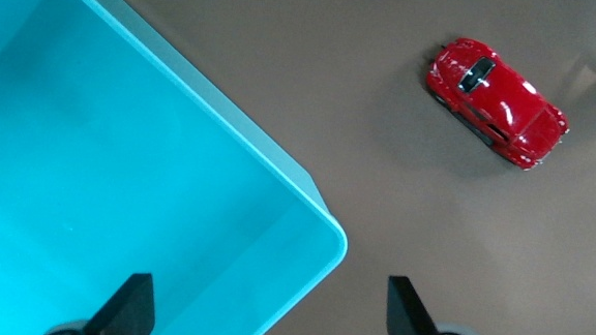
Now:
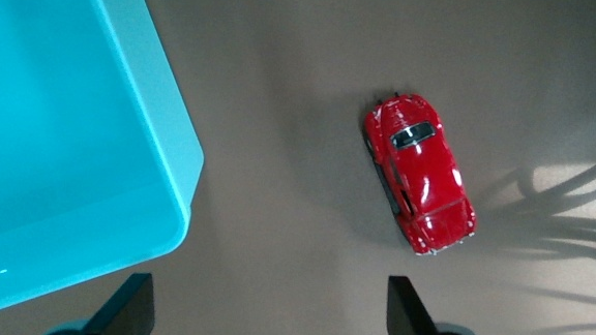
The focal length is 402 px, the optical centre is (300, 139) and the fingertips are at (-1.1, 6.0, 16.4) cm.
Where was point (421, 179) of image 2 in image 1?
[500, 107]
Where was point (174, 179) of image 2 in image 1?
[307, 195]
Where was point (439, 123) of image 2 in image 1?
[492, 52]
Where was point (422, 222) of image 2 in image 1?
[518, 142]
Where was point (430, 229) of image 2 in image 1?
[528, 143]
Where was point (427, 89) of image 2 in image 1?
[467, 28]
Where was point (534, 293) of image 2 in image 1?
out of view
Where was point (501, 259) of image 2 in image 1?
out of view
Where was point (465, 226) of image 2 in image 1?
[558, 127]
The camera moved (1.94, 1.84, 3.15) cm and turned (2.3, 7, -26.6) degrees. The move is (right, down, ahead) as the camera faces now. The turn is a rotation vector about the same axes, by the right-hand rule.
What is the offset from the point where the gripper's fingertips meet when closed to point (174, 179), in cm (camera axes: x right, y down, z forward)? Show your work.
Match in image 1: (307, 195)
Lens distortion: small
Without the rotation = (307, 195) rotated by (-2.3, -7, 26.6) degrees = (229, 197)
Parallax in x = 229 - 174 = 55 px
Pixels from centre = 229 - 300 = -71 px
Depth = (focal length * move right - pixels from centre * move ahead) / parallax = (402 * 1.94 - (-71) * 3.15) / 55 = (779.88 - (-223.65)) / 55 = 1003.53 / 55 = 18.2 cm
Right of the camera = (x - centre x) * depth / focal length = (174 - 300) * 18.2 / 402 = -5.7 cm
Down from the camera = (y - centre y) * depth / focal length = (179 - 139) * 18.2 / 402 = 1.8 cm
From the fingertips = (right, down, depth) - fingertips = (-5.7, 1.8, 18.2) - (-1.1, 6.0, 16.4) = (-4.6, -4.2, 1.8) cm
Between the fingers? no
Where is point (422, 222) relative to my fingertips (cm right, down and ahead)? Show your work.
Match in image 1: (518, 142)
Lens distortion: small
Without the rotation = (518, 142) rotated by (-2.3, -7, 26.6) degrees = (434, 239)
Parallax in y = 239 - 222 = 17 px
Pixels from centre = 239 - 139 = 100 px
Depth = (focal length * move down - pixels from centre * move ahead) / parallax = (402 * 1.84 - 100 * 3.15) / 17 = (739.68 - 315) / 17 = 424.68 / 17 = 25.0 cm
Right of the camera = (x - centre x) * depth / focal length = (422 - 300) * 25.0 / 402 = 7.6 cm
Down from the camera = (y - centre y) * depth / focal length = (222 - 139) * 25.0 / 402 = 5.2 cm
From the fingertips = (right, down, depth) - fingertips = (7.6, 5.2, 25.0) - (-1.1, 6.0, 16.4) = (8.7, -0.8, 8.6) cm
Between the fingers? no
